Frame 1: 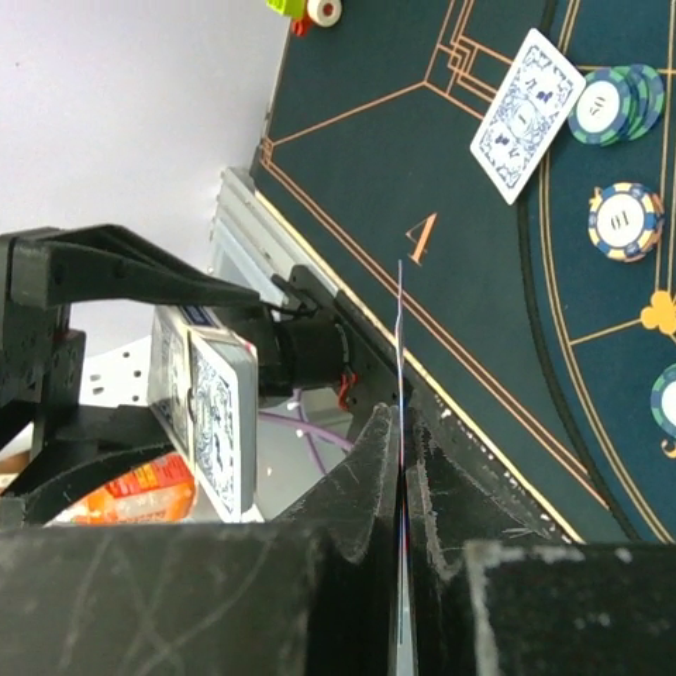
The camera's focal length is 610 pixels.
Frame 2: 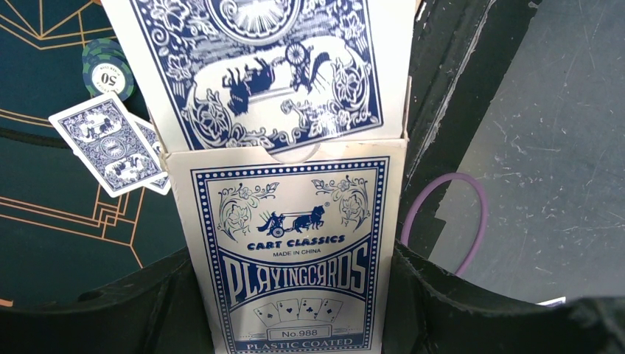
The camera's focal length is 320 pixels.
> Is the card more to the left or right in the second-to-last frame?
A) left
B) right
B)
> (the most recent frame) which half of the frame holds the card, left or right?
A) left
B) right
A)
